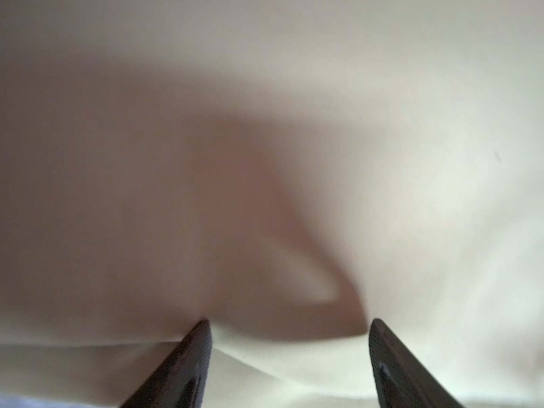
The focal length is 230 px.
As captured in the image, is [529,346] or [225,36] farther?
[529,346]

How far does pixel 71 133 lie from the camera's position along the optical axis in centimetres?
7.7

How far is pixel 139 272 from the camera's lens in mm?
91

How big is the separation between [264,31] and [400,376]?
0.112 meters

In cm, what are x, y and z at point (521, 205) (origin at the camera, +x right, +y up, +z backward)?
(10.3, -0.1, -8.6)

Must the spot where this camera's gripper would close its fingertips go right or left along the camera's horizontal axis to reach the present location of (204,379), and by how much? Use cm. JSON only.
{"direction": "left", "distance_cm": 3.2}

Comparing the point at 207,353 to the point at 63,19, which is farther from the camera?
the point at 207,353

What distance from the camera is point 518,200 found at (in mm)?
85

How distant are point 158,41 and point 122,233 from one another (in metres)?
0.062

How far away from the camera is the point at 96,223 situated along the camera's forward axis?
0.085 m

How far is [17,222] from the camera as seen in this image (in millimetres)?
80

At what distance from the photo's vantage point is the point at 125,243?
8.8 cm

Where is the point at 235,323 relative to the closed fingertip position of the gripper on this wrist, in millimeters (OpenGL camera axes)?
(-22, 3, -5)

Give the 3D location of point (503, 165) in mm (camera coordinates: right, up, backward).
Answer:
(89, 14, -81)

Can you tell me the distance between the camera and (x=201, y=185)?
0.291 ft

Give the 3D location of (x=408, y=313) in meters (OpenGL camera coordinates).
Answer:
(0.063, -0.047, -0.101)

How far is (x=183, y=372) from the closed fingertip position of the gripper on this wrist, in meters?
0.040

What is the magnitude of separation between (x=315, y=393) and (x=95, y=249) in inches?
4.34

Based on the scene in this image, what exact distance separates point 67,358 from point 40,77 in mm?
92

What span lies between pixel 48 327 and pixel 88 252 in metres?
0.030

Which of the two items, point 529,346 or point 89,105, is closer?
point 89,105

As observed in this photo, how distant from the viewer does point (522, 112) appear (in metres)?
0.078

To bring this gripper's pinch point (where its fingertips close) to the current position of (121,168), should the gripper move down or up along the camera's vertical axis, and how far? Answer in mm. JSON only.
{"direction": "up", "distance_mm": 62}

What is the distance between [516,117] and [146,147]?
13.5 centimetres

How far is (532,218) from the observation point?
89mm
